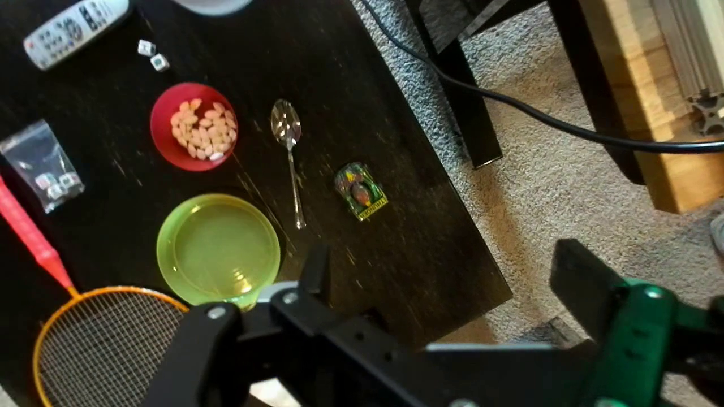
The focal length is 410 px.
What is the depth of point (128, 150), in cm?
62.7
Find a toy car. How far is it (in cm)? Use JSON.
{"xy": [361, 191], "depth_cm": 59.3}
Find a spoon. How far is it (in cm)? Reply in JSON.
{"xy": [291, 164], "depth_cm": 63.3}
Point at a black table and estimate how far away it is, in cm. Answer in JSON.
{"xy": [413, 249], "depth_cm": 65.8}
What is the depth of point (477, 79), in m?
1.01
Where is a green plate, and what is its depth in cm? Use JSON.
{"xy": [170, 249], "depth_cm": 64.2}
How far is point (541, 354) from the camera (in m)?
0.10
